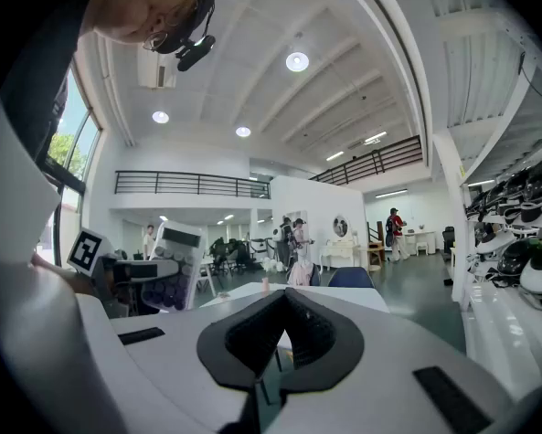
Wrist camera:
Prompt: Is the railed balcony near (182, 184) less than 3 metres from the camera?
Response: No

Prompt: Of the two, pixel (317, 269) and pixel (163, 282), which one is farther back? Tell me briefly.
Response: Pixel (317, 269) is deeper.

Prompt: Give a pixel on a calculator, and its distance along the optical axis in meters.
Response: The camera can't see the calculator from here.

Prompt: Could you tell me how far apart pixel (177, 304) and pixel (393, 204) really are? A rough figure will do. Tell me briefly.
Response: Close to 5.9 metres.

